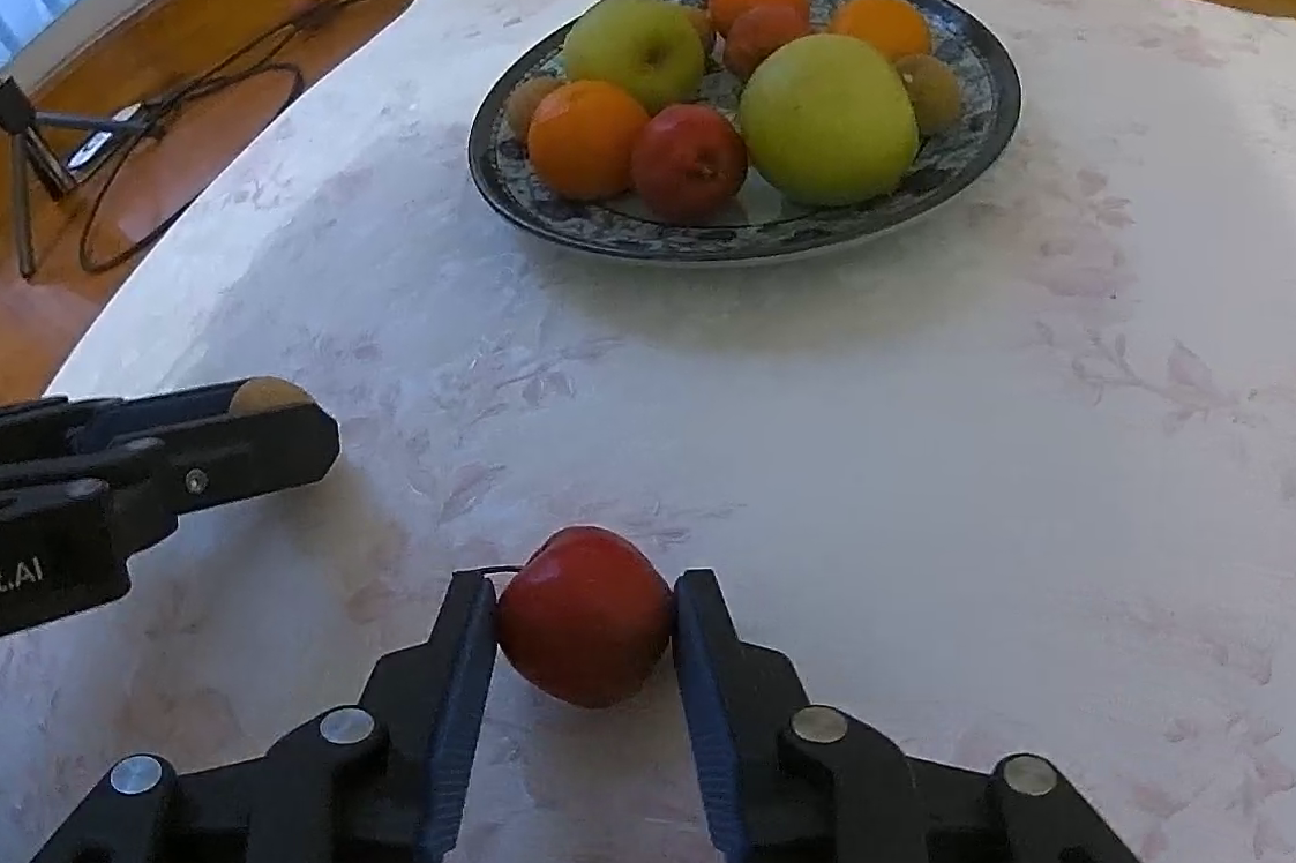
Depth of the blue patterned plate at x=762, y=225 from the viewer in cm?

17.6cm

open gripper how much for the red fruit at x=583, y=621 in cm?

2.7cm

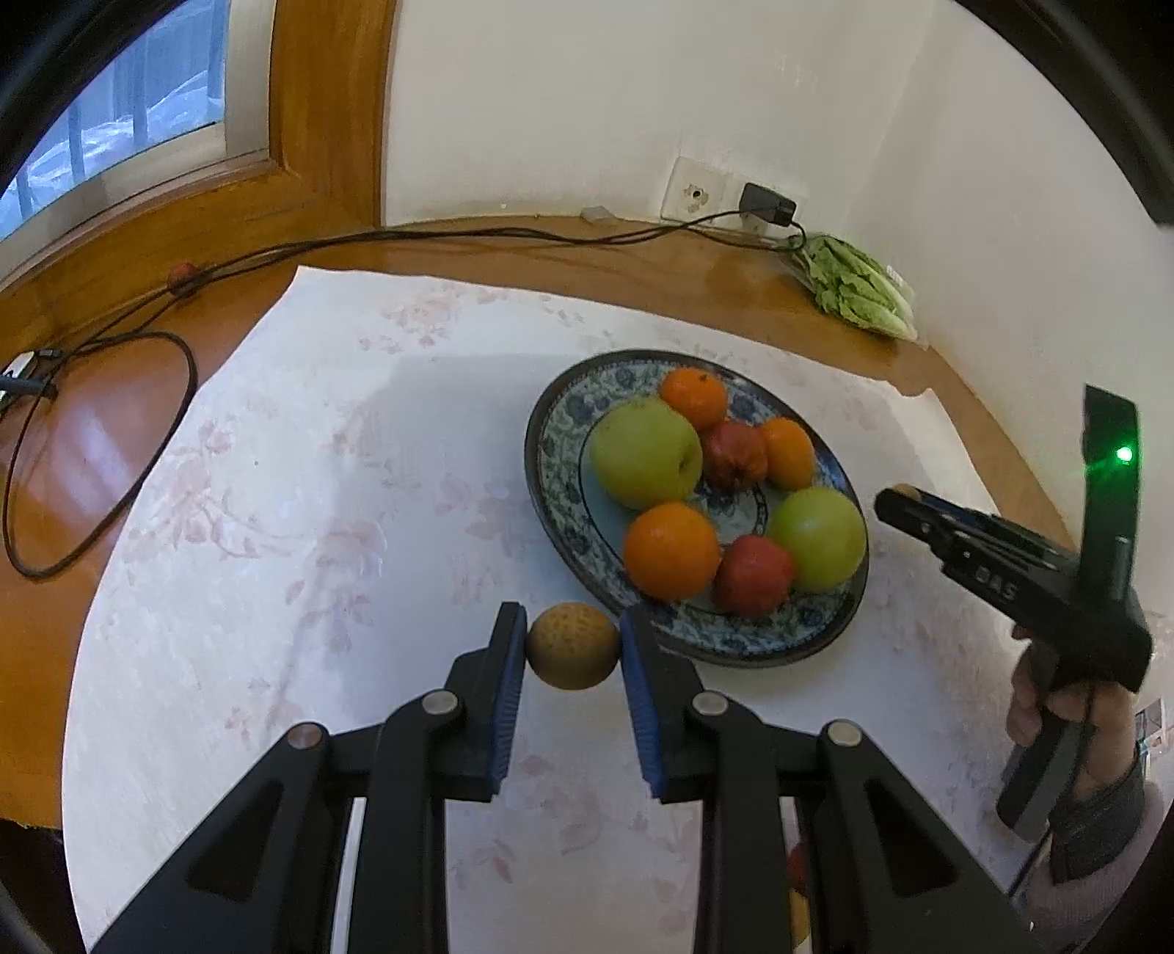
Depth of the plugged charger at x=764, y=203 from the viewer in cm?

43.9cm

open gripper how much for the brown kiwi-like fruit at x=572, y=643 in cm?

2.3cm

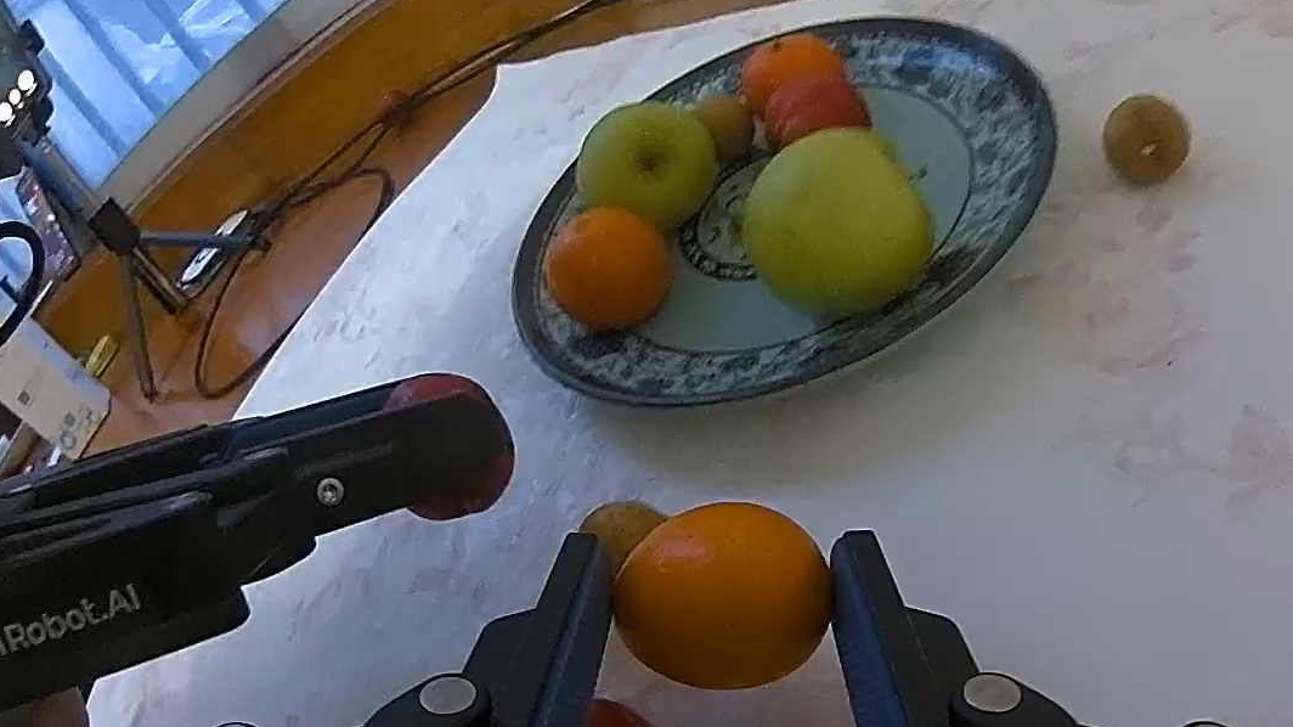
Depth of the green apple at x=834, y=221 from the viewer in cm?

16.0cm

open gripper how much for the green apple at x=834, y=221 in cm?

4.0cm

